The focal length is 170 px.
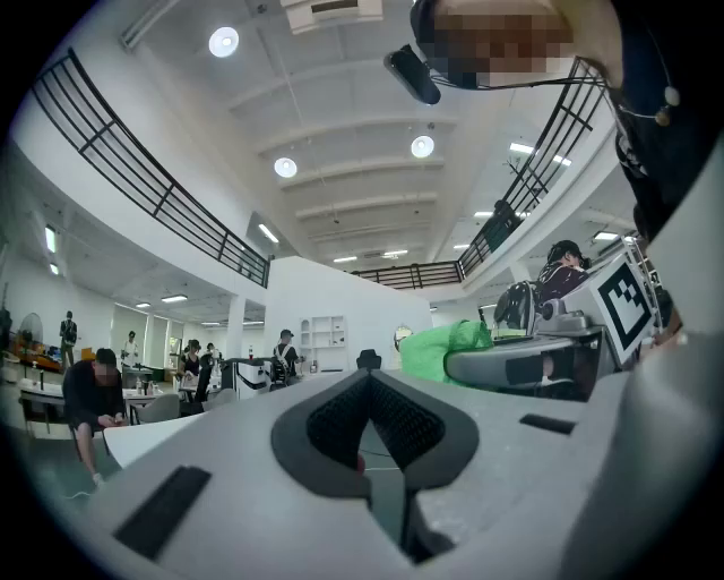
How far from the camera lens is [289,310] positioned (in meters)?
2.890

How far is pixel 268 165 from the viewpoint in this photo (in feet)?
9.156

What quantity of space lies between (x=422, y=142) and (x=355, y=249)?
336.2 centimetres

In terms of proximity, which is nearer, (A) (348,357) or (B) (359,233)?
(A) (348,357)

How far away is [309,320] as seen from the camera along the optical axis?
2.856 metres

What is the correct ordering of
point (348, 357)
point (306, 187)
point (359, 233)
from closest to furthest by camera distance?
1. point (348, 357)
2. point (306, 187)
3. point (359, 233)

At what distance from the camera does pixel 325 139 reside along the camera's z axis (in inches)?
98.91

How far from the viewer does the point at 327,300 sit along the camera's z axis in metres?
2.972

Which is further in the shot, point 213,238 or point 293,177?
point 293,177

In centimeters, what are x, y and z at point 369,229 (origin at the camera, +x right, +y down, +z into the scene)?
(16.1, -165.1, 458.2)

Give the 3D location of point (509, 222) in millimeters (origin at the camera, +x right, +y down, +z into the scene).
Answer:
(2572, -1171, 2364)

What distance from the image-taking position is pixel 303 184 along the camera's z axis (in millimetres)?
3307

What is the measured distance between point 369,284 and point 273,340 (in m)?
1.980

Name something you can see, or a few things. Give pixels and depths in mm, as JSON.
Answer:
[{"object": "cloth", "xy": [444, 346], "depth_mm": 126}]

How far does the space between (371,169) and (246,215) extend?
2.694 m

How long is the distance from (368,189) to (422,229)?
1.997 meters

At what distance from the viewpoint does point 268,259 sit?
3.347 meters

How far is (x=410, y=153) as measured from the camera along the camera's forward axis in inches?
111.41
